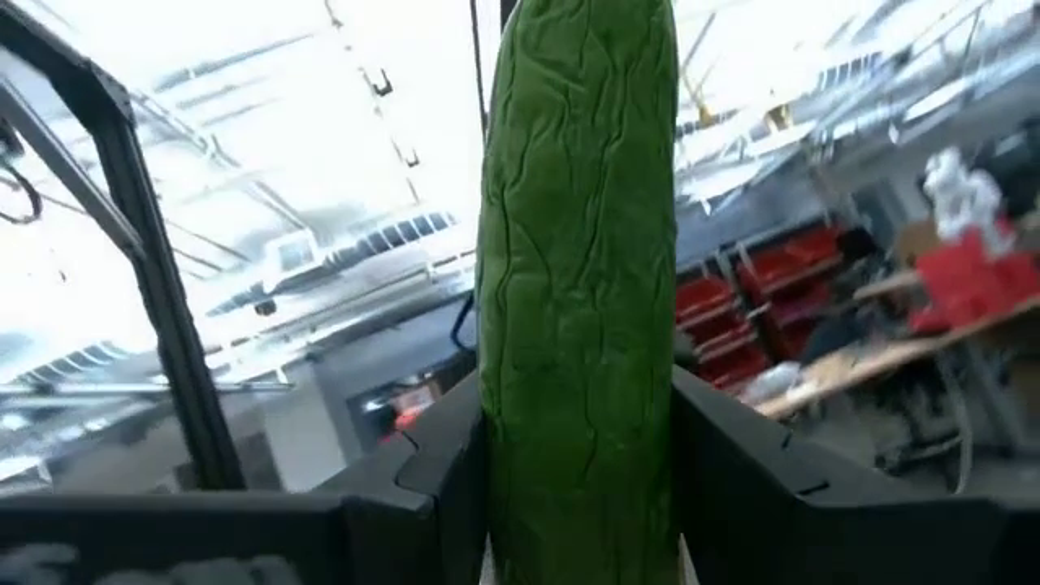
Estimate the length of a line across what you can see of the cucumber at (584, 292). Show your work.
Actual span: about 3.1 cm
Edge pixels: (475, 292), (673, 292)
Span in pixels = 673 - 475 = 198 px
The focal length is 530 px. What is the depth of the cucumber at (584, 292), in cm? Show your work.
Depth = focal length * actual span / span in pixels = 530 * 3.1 / 198 = 8.3 cm
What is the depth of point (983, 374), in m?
2.677
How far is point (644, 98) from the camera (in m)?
0.081
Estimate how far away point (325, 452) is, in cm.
469.7
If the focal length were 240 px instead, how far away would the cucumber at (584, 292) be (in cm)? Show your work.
Depth = focal length * actual span / span in pixels = 240 * 3.1 / 198 = 3.8 cm
